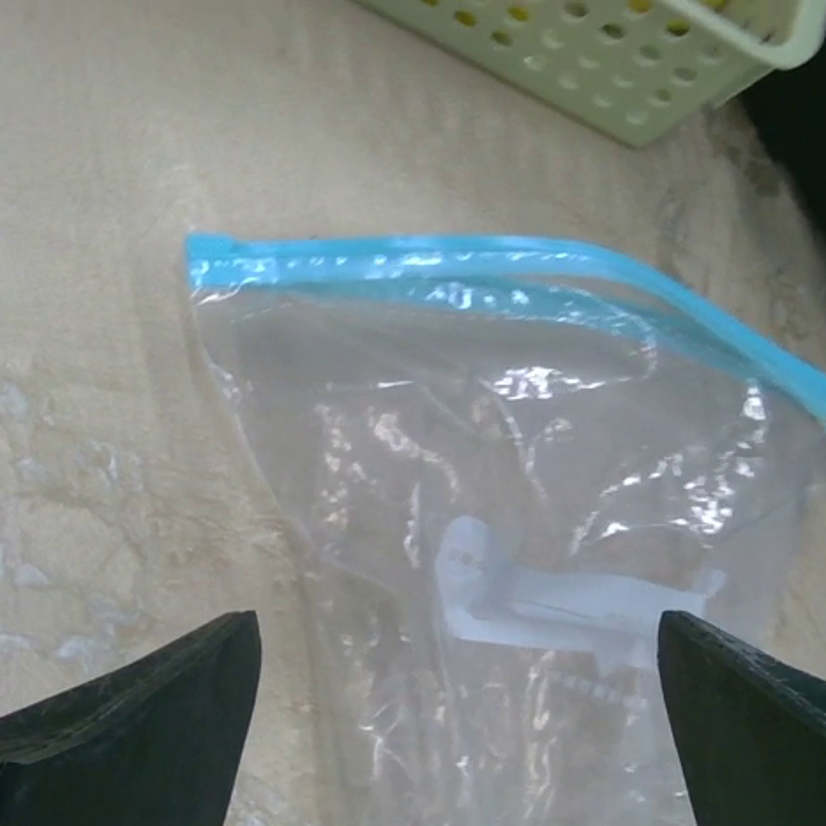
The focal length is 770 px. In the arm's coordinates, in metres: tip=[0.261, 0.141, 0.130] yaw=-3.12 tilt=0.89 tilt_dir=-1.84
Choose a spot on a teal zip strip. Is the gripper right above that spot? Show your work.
Teal zip strip: at (230, 263)
Going straight down, the gripper lands at: (338, 575)
Gap right in the image: about -0.040 m
Gap up in the image: about 0.092 m
Image right, in the arm's axes = (cos(yaw), sin(yaw)) = (cos(-3.12), sin(-3.12)) = (-1.000, -0.022)
Image up, in the arm's axes = (-sin(yaw), cos(yaw)) = (0.022, -1.000)
Move = gap right * image right + gap up * image up = -0.040 * (-1.000, -0.022) + 0.092 * (0.022, -1.000) = (0.042, -0.091) m
Goal = tip + move = (0.261, 0.141) + (0.042, -0.091) = (0.303, 0.050) m
Length of the move = sqrt(0.042^2 + (-0.091)^2) = 0.100 m
Lined up (within 0.02 m)? 0.100 >= 0.02, so no
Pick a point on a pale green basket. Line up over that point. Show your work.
Pale green basket: at (625, 62)
Going straight down, the gripper lands at: (338, 575)
Gap right in the image: about 0.089 m
Gap up in the image: about 0.176 m
Image right, in the arm's axes = (cos(yaw), sin(yaw)) = (cos(-3.12), sin(-3.12)) = (-1.000, -0.022)
Image up, in the arm's axes = (-sin(yaw), cos(yaw)) = (0.022, -1.000)
Move = gap right * image right + gap up * image up = 0.089 * (-1.000, -0.022) + 0.176 * (0.022, -1.000) = (-0.085, -0.178) m
Goal = tip + move = (0.261, 0.141) + (-0.085, -0.178) = (0.176, -0.037) m
Length of the move = sqrt((-0.085)^2 + (-0.178)^2) = 0.197 m
Lined up already (within 0.02 m)? 0.197 >= 0.02, so no
